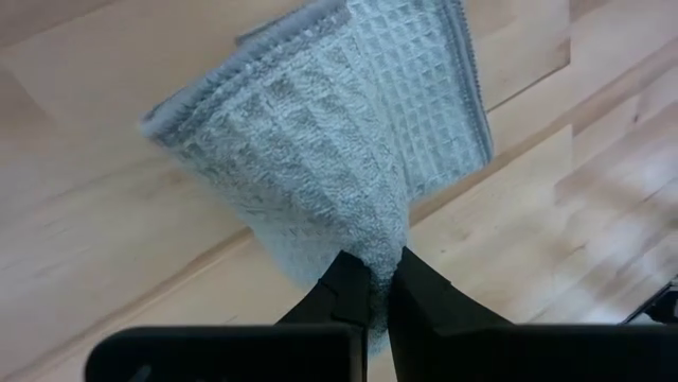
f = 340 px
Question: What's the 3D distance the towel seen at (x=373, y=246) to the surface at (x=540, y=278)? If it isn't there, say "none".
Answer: roughly 28.6 cm

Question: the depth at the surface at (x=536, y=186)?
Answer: roughly 25.7 cm

